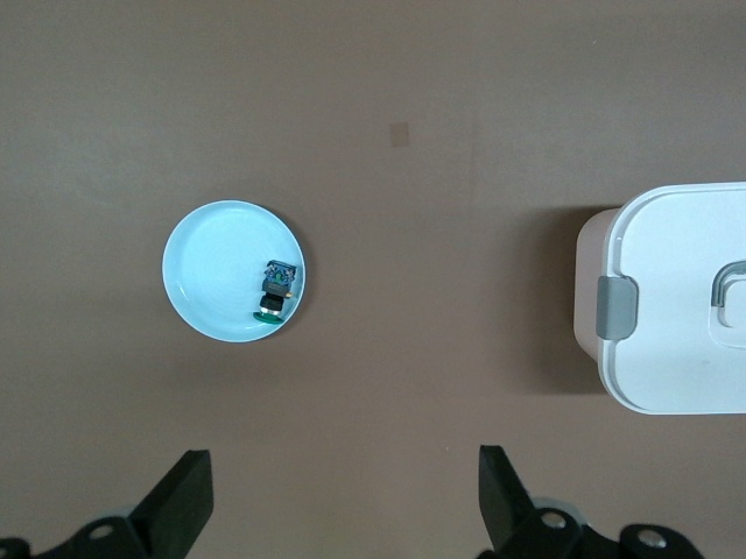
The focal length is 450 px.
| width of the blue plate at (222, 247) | 182 millimeters |
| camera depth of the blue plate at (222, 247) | 591 millimeters |
